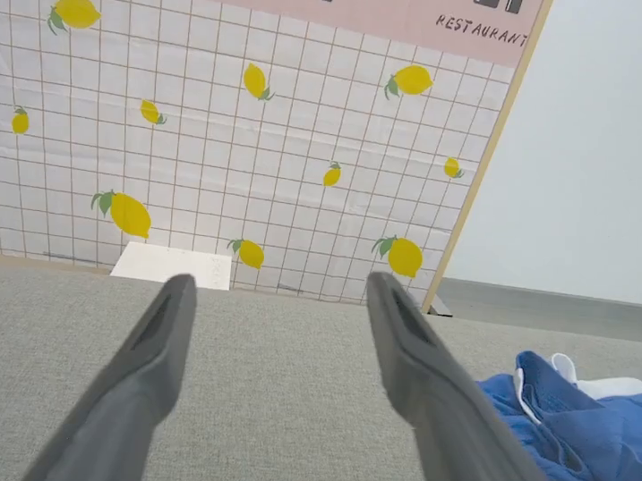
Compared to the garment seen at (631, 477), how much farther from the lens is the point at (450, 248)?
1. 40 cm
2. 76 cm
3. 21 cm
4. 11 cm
2
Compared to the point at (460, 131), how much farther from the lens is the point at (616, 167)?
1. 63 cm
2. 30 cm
2
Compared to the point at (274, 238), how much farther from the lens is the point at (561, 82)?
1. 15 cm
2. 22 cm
1
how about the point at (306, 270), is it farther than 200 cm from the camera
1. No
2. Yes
1
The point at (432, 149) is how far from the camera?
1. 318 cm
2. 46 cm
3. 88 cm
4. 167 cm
3
